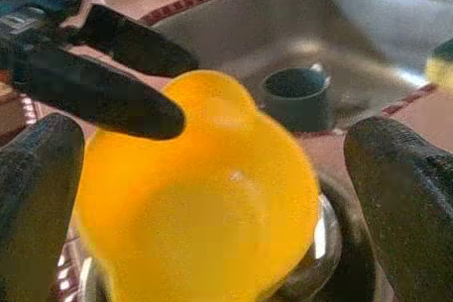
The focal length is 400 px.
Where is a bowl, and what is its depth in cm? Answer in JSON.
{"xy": [201, 195], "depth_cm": 20.6}
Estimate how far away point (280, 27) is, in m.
0.69
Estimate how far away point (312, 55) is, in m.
0.67
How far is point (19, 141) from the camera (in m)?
0.08
